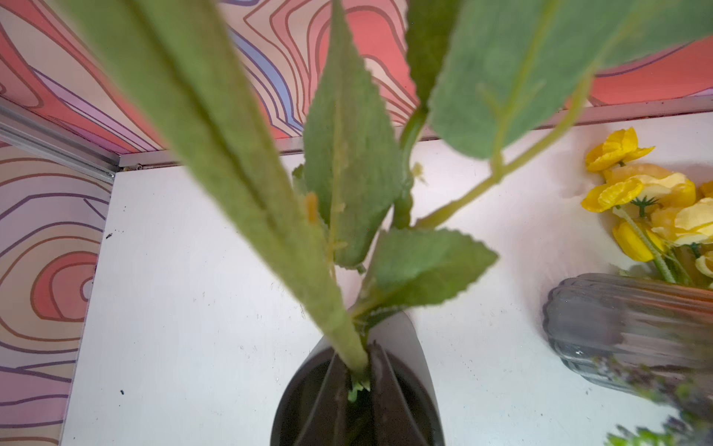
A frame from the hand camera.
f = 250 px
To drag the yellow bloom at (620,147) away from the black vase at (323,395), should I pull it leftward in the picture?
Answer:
No.
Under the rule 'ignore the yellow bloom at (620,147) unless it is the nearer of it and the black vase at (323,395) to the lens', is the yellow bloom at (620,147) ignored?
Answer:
Yes.
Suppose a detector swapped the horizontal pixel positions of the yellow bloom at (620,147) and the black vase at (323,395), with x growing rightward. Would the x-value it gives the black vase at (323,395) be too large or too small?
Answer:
Too large.
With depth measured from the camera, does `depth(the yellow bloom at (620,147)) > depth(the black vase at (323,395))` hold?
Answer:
Yes.
